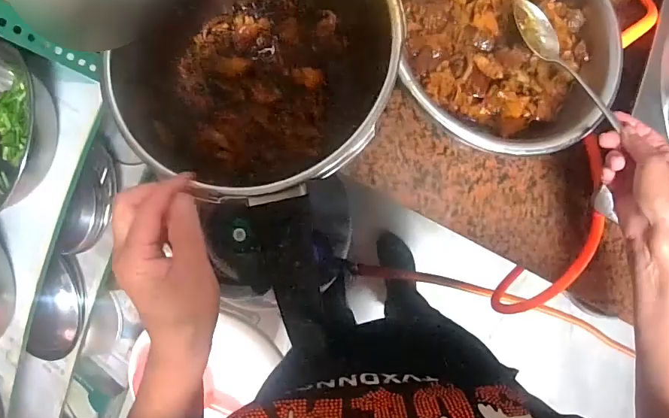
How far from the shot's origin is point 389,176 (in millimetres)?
509

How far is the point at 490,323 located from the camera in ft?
4.533

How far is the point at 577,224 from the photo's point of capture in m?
0.506

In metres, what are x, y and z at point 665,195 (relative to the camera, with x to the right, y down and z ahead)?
(0.261, -0.009, 0.299)

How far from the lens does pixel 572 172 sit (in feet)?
1.667

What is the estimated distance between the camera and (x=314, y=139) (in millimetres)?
499

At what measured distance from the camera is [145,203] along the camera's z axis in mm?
294

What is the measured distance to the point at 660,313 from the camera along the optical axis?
0.307 m

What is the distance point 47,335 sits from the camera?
0.829 meters

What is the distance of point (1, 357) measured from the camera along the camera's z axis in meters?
0.660
